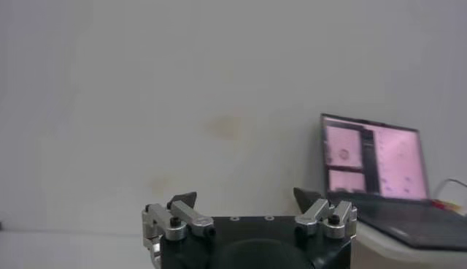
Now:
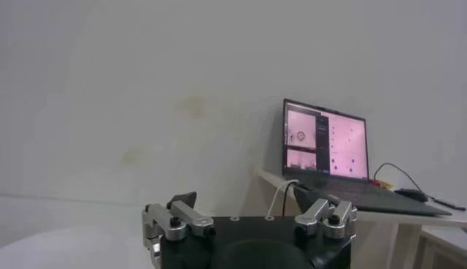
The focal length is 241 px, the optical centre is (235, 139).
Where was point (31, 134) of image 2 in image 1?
[64, 167]
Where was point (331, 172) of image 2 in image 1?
[383, 195]
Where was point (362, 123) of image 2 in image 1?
[414, 135]
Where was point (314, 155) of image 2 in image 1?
[361, 175]
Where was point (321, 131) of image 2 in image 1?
[367, 148]
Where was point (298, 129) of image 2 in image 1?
[340, 146]
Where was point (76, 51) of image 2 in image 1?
[105, 80]
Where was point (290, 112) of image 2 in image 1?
[328, 127]
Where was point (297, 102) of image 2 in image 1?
[336, 116]
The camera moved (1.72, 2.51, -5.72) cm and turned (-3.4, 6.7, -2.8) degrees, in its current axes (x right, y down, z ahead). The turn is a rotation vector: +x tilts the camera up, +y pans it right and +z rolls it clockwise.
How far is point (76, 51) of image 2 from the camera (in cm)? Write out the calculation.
Match in image 1: (105, 80)
Lens distortion: small
Without the rotation = (105, 80) rotated by (3.4, -6.7, 2.8) degrees = (67, 52)
Parallax in x = 67 − 76 = -9 px, too small to triangulate
Depth ≈ 64.3 cm
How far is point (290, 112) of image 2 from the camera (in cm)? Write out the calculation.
Match in image 1: (328, 127)
Lens distortion: small
Without the rotation = (328, 127) rotated by (3.4, -6.7, 2.8) degrees = (298, 117)
Parallax in x = 298 − 290 = 8 px, too small to triangulate
Depth ≈ 80.1 cm
